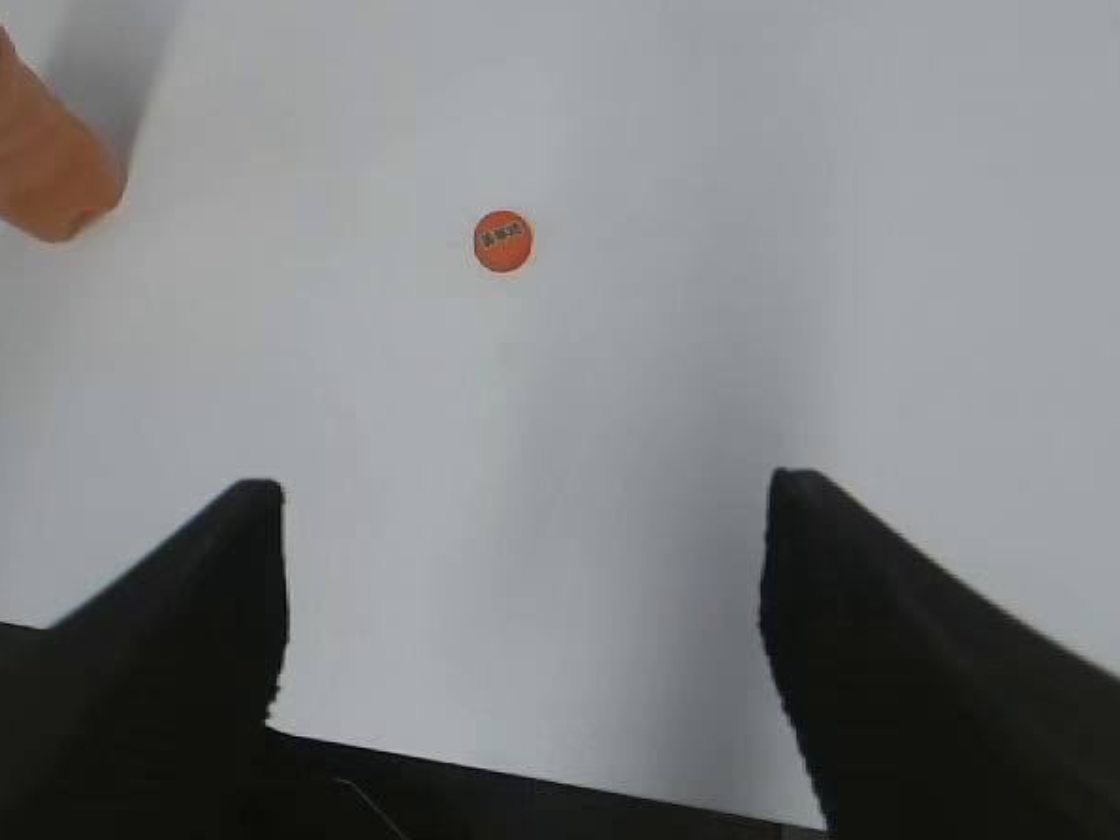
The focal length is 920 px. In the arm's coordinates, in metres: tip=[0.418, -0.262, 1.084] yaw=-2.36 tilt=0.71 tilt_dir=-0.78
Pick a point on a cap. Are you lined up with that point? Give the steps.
Cap: pixel (501, 240)
Where the gripper would land if lowered vertically: (524, 597)
Error right in the image ~ -0.011 m
Error up in the image ~ 0.171 m
Image right, in the arm's axes = (cos(yaw), sin(yaw)) = (cos(-2.36), sin(-2.36)) = (-0.710, -0.704)
Image up, in the arm's axes = (-sin(yaw), cos(yaw)) = (0.704, -0.710)
Move = error right * image right + error up * image up = -0.011 * (-0.710, -0.704) + 0.171 * (0.704, -0.710) = (0.128, -0.114) m
Goal = tip + move = (0.418, -0.262) + (0.128, -0.114) = (0.546, -0.376) m
Distance to move = sqrt(0.128**2 + (-0.114)**2) = 0.171 m
Lined up (within 0.02 m)? 0.171 >= 0.02, so no
